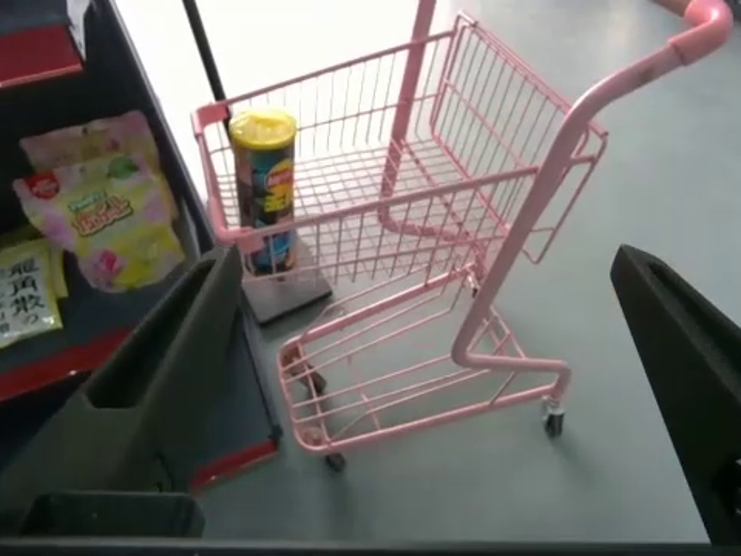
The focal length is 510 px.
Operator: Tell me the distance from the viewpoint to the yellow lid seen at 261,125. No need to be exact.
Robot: ~21 inches
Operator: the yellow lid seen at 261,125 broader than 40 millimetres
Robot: yes
